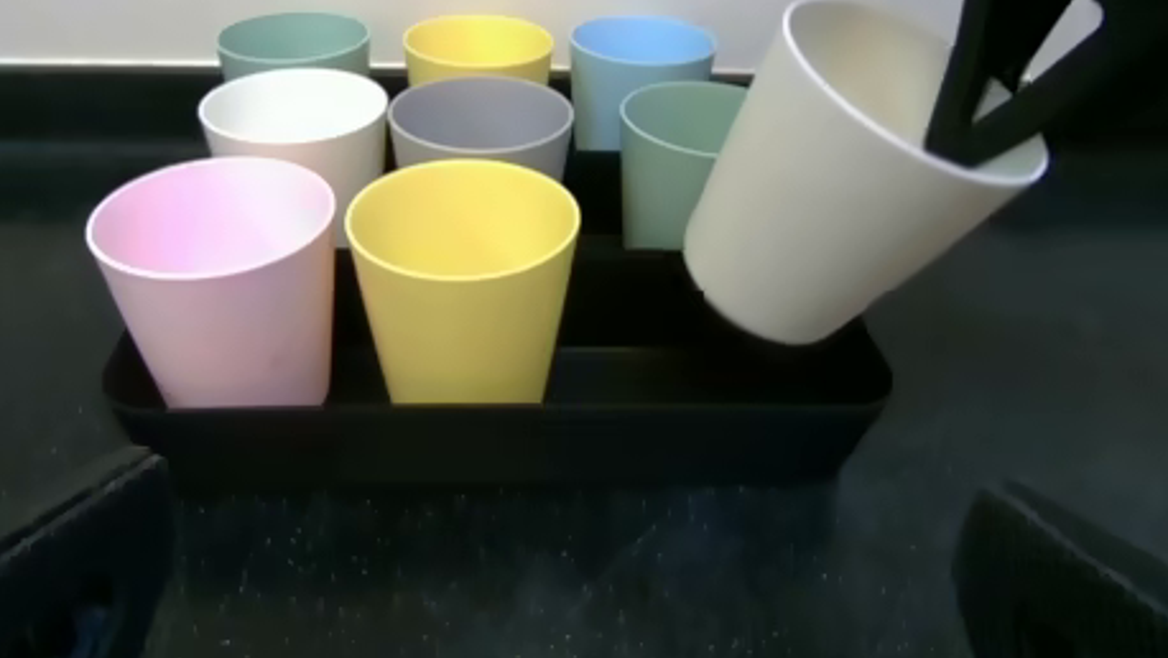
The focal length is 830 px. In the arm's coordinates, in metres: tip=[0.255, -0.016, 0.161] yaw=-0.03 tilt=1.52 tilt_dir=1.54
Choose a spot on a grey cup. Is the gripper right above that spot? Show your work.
Grey cup: at (480, 126)
Going straight down, the gripper lands: below the picture
Offset right in the picture ≈ -0.034 m
Offset up in the picture ≈ 0.274 m
Picture right, in the arm's axes = (cos(yaw), sin(yaw)) = (cos(-0.03), sin(-0.03)) = (1.000, -0.030)
Picture up, in the arm's axes = (-sin(yaw), cos(yaw)) = (0.030, 1.000)
Move = offset right * picture right + offset up * picture up = -0.034 * (1.000, -0.030) + 0.274 * (0.030, 1.000) = (-0.026, 0.275) m
Goal = tip + move = (0.255, -0.016) + (-0.026, 0.275) = (0.229, 0.259) m
Length of the move = sqrt((-0.026)^2 + 0.275^2) = 0.276 m
Lined up (within 0.02 m)? 0.276 >= 0.02, so no
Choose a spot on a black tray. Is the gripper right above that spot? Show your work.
Black tray: at (488, 419)
Going straight down, the gripper lands: below the picture
Offset right in the picture ≈ -0.016 m
Offset up in the picture ≈ 0.133 m
Picture right, in the arm's axes = (cos(yaw), sin(yaw)) = (cos(-0.03), sin(-0.03)) = (1.000, -0.030)
Picture up, in the arm's axes = (-sin(yaw), cos(yaw)) = (0.030, 1.000)
Move = offset right * picture right + offset up * picture up = -0.016 * (1.000, -0.030) + 0.133 * (0.030, 1.000) = (-0.012, 0.133) m
Goal = tip + move = (0.255, -0.016) + (-0.012, 0.133) = (0.243, 0.117) m
Length of the move = sqrt((-0.012)^2 + 0.133^2) = 0.134 m
Lined up (within 0.02 m)? 0.134 >= 0.02, so no
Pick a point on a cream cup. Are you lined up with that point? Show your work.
Cream cup: at (845, 184)
Going straight down, the gripper lands: below the picture
Offset right in the picture ≈ 0.069 m
Offset up in the picture ≈ 0.117 m
Picture right, in the arm's axes = (cos(yaw), sin(yaw)) = (cos(-0.03), sin(-0.03)) = (1.000, -0.030)
Picture up, in the arm's axes = (-sin(yaw), cos(yaw)) = (0.030, 1.000)
Move = offset right * picture right + offset up * picture up = 0.069 * (1.000, -0.030) + 0.117 * (0.030, 1.000) = (0.073, 0.115) m
Goal = tip + move = (0.255, -0.016) + (0.073, 0.115) = (0.328, 0.099) m
Length of the move = sqrt(0.073^2 + 0.115^2) = 0.136 m
Lined up (within 0.02 m)? 0.136 >= 0.02, so no
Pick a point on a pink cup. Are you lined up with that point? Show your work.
Pink cup: at (218, 279)
Going straight down, the gripper lands: below the picture
Offset right in the picture ≈ -0.091 m
Offset up in the picture ≈ 0.122 m
Picture right, in the arm's axes = (cos(yaw), sin(yaw)) = (cos(-0.03), sin(-0.03)) = (1.000, -0.030)
Picture up, in the arm's axes = (-sin(yaw), cos(yaw)) = (0.030, 1.000)
Move = offset right * picture right + offset up * picture up = -0.091 * (1.000, -0.030) + 0.122 * (0.030, 1.000) = (-0.087, 0.125) m
Goal = tip + move = (0.255, -0.016) + (-0.087, 0.125) = (0.168, 0.109) m
Length of the move = sqrt((-0.087)^2 + 0.125^2) = 0.152 m
Lined up (within 0.02 m)? 0.152 >= 0.02, so no
